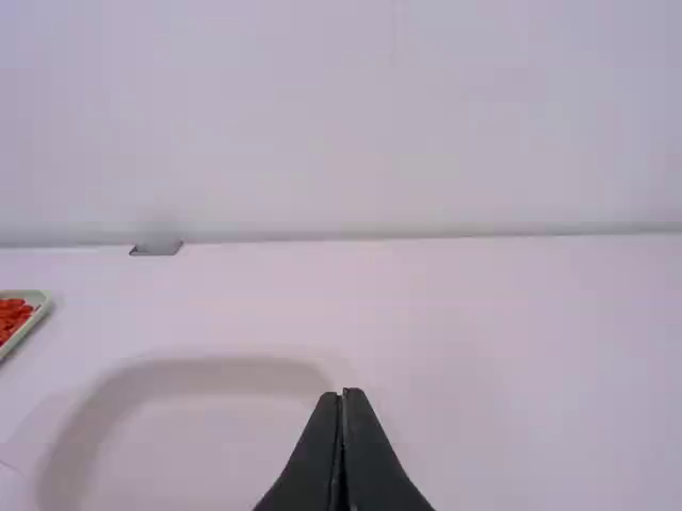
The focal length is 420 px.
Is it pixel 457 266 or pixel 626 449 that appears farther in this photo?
pixel 457 266

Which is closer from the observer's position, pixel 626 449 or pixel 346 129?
pixel 626 449

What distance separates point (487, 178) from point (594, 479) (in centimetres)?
38.0

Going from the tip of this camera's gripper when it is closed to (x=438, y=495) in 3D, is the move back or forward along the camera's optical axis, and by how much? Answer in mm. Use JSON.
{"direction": "forward", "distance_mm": 173}

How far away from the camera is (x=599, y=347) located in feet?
1.256

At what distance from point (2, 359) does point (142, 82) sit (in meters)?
0.331

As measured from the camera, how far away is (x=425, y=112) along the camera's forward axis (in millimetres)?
514

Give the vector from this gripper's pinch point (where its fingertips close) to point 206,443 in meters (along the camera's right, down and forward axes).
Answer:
(-0.099, 0.097, 0.205)

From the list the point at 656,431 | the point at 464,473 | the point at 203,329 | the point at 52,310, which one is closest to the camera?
the point at 464,473

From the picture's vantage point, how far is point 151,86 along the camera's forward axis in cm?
49.3

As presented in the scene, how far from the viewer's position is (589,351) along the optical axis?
14.92 inches

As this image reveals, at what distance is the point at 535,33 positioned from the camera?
47.3cm

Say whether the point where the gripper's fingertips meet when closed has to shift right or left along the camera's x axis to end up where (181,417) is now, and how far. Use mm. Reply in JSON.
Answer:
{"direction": "left", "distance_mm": 124}

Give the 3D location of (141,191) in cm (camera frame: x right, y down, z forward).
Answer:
(-26.9, -9.3, 55.6)

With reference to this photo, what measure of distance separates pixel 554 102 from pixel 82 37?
0.559m

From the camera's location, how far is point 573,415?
0.319m

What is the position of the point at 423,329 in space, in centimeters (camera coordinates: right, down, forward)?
(8.0, 6.8, 41.0)

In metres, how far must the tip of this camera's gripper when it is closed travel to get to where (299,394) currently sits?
0.244

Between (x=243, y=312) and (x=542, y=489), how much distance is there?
0.303m

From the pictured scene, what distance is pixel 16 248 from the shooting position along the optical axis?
1.862ft

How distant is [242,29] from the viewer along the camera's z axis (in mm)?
468

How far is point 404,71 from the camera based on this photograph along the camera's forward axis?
49.2 centimetres

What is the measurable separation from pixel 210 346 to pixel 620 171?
0.558m

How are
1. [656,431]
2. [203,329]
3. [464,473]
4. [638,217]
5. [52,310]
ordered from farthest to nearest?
1. [638,217]
2. [52,310]
3. [203,329]
4. [656,431]
5. [464,473]

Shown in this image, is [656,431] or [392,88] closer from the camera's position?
[656,431]

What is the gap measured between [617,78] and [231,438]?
57.3 cm

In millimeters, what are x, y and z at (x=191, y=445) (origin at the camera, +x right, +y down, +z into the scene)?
(-109, 133, 298)
